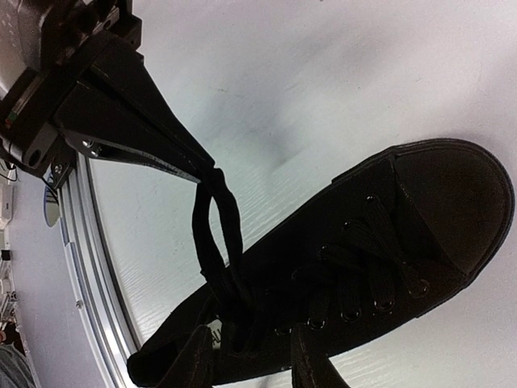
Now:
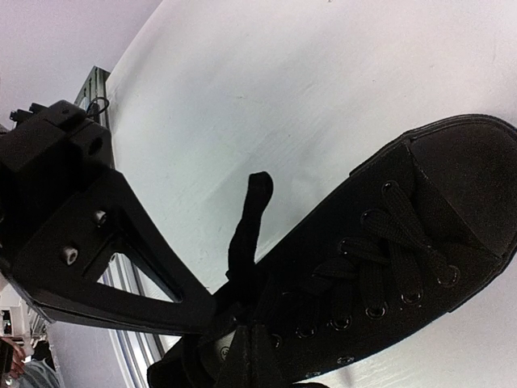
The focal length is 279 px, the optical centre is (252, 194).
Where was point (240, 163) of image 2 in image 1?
[218, 158]
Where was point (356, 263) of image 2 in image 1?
[335, 270]
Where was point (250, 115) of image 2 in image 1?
[231, 109]
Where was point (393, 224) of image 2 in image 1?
[372, 237]
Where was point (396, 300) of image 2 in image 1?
[369, 306]
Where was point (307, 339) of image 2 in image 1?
[285, 336]
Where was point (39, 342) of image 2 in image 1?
[8, 324]
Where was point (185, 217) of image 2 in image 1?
[160, 207]
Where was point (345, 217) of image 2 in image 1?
[325, 225]
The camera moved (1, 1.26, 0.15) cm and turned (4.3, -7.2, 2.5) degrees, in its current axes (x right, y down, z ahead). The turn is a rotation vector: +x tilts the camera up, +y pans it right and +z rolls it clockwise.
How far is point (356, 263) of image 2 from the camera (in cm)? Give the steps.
In image 1: (335, 270)
Lens distortion: too large to triangulate
Depth ≈ 11.2 cm
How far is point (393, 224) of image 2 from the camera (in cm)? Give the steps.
In image 1: (372, 237)
Lens distortion: too large to triangulate
Depth ≈ 10.6 cm
